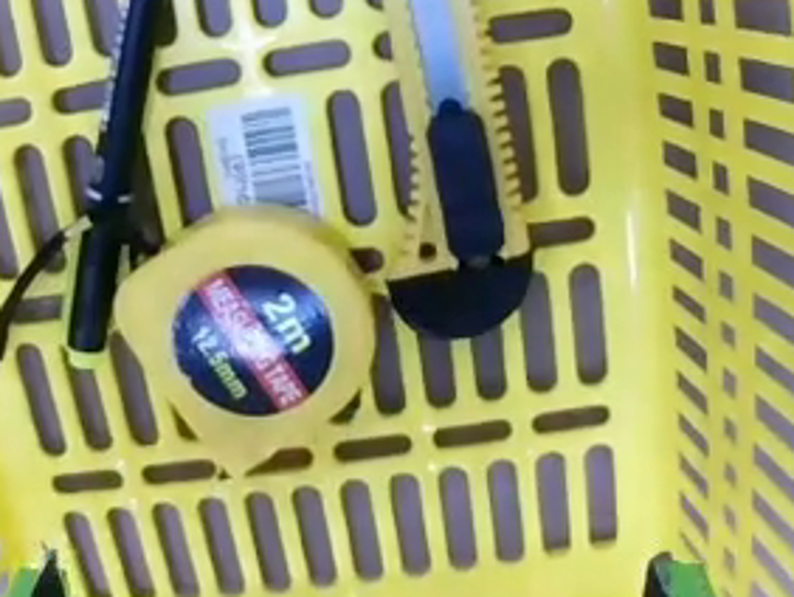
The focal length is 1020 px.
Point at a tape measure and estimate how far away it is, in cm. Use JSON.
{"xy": [243, 322], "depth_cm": 24.5}
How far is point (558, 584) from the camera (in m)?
0.29
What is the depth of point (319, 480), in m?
0.28
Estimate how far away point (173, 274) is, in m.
0.24
